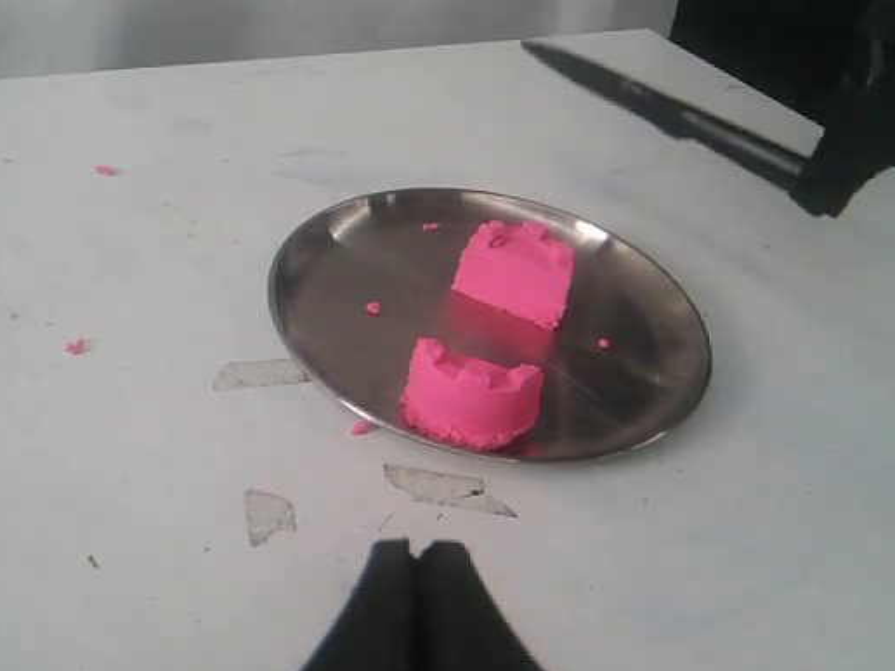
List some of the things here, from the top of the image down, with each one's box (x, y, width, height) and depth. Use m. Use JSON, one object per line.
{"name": "round metal plate", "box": [269, 189, 442, 272], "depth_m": 0.515}
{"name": "pink dough piece", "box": [453, 220, 121, 109], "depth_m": 0.487}
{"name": "pink dough piece", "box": [402, 338, 141, 113], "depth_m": 0.415}

